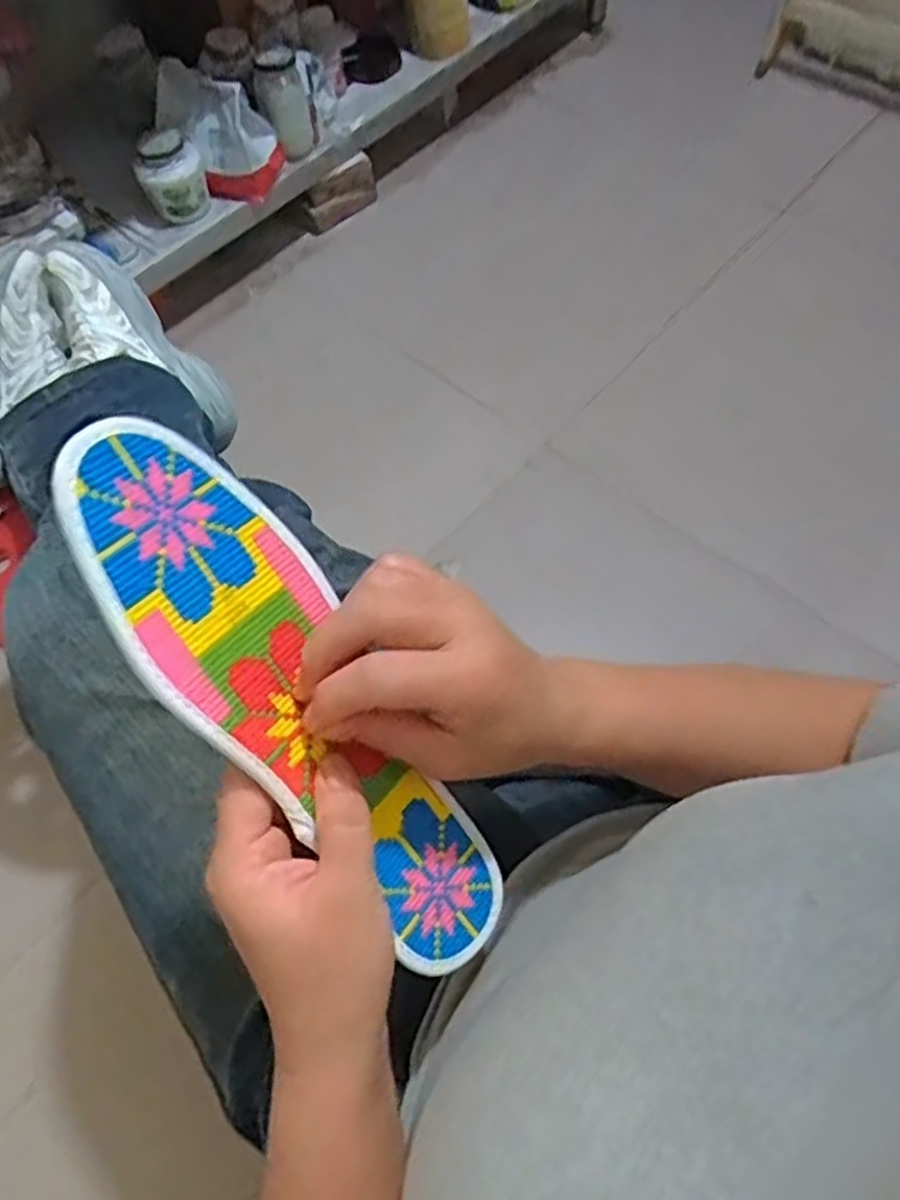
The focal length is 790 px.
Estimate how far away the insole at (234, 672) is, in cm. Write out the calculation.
Edges: (66, 444), (500, 916)
Physical size ≈ 24.2 cm
Size in pixels = sqrt((500 - 66)^2 + (916 - 444)^2) = 641 px
Depth = focal length * physical size / size in pixels = 790 * 24.2 / 641 = 29.8 cm
